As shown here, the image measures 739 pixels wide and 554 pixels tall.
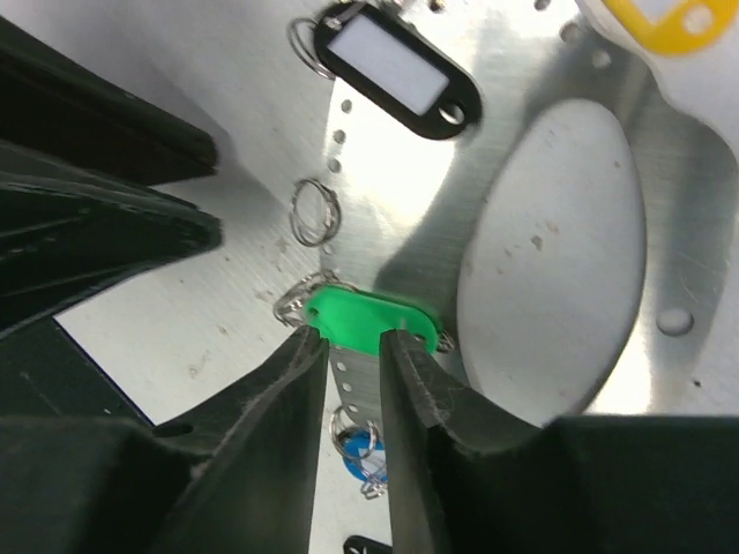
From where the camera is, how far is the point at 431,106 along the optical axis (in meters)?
0.134

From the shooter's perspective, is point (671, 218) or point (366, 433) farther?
point (366, 433)

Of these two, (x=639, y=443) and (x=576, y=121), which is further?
(x=576, y=121)

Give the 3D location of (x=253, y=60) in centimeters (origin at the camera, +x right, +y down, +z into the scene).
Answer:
(-3.8, -7.1, 16.3)

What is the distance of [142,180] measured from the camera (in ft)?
0.551

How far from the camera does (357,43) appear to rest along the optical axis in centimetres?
13.3

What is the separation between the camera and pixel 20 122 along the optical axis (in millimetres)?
144

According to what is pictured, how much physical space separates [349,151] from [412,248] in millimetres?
38

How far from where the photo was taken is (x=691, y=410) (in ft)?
0.497

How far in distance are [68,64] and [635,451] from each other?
0.170 metres

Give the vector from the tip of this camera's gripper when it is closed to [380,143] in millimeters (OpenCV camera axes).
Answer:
(9, -60, 8)

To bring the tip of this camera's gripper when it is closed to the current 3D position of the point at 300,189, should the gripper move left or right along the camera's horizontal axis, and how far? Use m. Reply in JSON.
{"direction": "left", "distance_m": 0.019}

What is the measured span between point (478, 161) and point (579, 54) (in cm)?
3.7

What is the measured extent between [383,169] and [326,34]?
4.3 cm

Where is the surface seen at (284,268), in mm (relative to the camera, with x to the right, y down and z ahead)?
(-32, -3, 192)

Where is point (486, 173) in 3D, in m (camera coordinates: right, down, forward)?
(0.034, -0.030, 0.148)

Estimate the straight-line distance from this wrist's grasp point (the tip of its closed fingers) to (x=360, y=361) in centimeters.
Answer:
4.9

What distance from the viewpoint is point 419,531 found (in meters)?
0.063

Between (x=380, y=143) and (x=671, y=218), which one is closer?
(x=671, y=218)

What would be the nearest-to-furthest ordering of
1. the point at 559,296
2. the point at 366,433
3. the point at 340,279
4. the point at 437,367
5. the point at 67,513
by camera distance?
the point at 67,513, the point at 437,367, the point at 559,296, the point at 340,279, the point at 366,433

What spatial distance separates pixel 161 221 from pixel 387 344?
0.071 meters

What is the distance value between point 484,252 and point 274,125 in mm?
82

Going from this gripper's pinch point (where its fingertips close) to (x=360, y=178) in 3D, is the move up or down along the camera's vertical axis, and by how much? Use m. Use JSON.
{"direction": "up", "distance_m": 0.050}

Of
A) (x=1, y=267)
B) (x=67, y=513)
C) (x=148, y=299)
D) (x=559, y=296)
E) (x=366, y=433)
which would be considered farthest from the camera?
(x=148, y=299)

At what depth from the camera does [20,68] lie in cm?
13.3

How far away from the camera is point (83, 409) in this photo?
0.961 ft

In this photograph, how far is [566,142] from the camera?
13.6 centimetres
